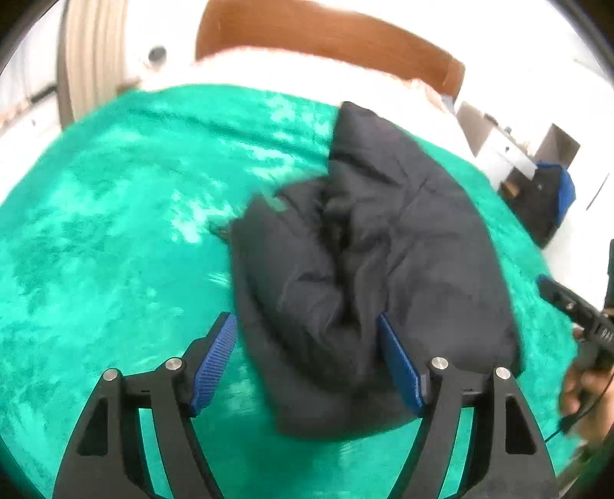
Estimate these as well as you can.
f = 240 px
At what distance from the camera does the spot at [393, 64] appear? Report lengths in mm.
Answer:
1178 millimeters
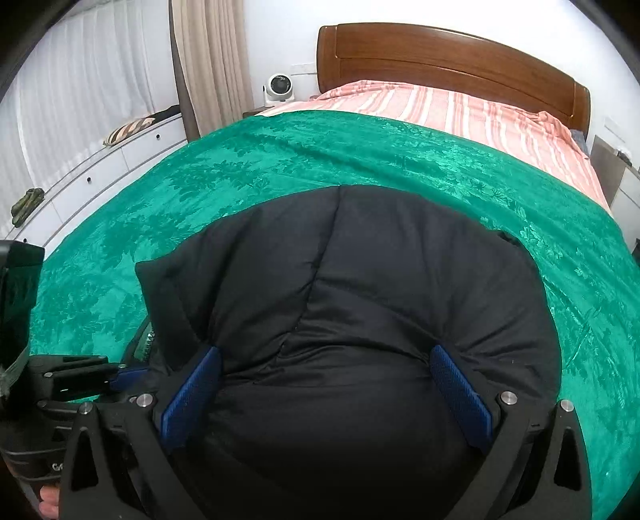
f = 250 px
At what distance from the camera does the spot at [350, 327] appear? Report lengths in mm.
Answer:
129 millimeters
